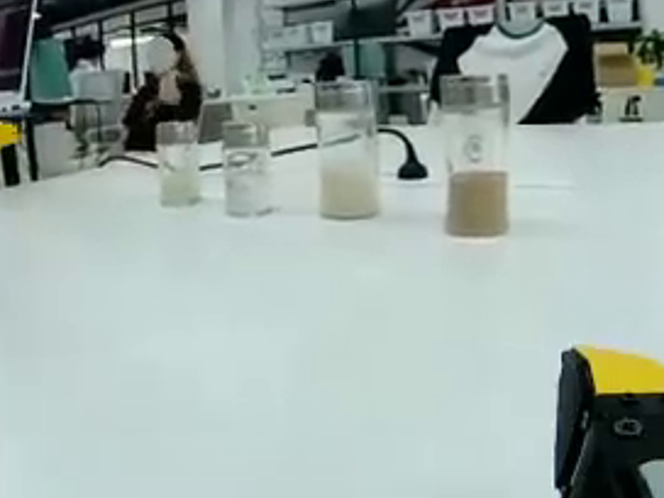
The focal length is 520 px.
Measure pixel 360,377 to pixel 499,228, straight line. (in cm) Roughly is fine. Tell me briefly.
Answer:
About 21 cm apart.
Report the point-to-point distance between pixel 172,391 and pixel 360,35. (in cm) Roughly is fine. Tell me briefly.
Answer:
Straight line: 396 cm.
Estimate how far from the lens pixel 499,228 is. (in cm) Roughly is fine. Tell me briefly.
Answer:
Depth: 39 cm.
what depth is pixel 101,294 at
(in cm) Roughly is fine. Tell me briefly.
Answer:
31 cm from the camera.
What depth would a depth sensor at the camera report for pixel 172,391 (cm)? Roughly is fine. Tell me briefly.
Answer:
Depth: 21 cm.
